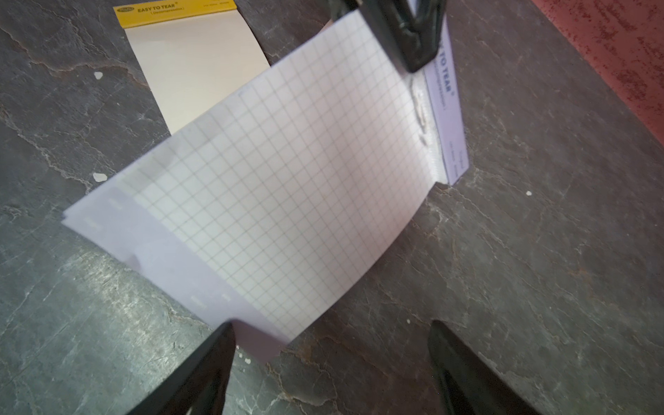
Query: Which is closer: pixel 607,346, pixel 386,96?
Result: Pixel 386,96.
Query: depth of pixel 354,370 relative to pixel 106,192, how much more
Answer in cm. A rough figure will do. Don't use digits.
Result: Eleven centimetres.
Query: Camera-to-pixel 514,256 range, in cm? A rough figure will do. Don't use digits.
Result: Twenty-four centimetres.
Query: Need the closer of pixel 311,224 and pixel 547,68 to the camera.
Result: Pixel 311,224.
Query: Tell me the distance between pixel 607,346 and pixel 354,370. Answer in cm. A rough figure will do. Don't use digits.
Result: Twenty-seven centimetres.
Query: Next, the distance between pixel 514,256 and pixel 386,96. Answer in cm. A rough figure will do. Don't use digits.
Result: Twenty-three centimetres.
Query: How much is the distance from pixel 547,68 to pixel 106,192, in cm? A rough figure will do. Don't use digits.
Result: Fifty centimetres.
